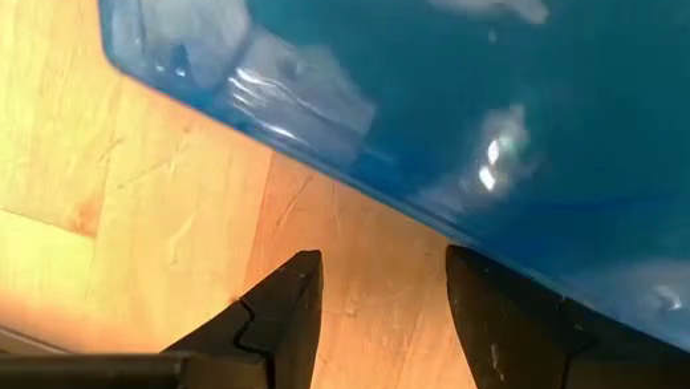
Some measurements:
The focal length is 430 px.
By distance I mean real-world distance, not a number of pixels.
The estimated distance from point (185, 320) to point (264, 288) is three centimetres.
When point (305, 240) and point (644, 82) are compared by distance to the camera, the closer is point (644, 82).
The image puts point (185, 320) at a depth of ten centimetres.
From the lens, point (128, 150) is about nine centimetres away.
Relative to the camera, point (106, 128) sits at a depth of nine centimetres.
